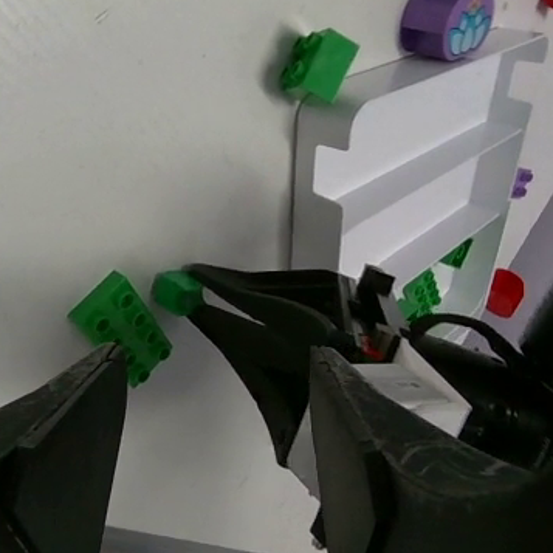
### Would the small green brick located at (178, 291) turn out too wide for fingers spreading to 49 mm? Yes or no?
no

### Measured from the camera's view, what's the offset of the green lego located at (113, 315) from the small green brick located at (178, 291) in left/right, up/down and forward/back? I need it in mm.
30 mm to the left, 11 mm down, 17 mm back

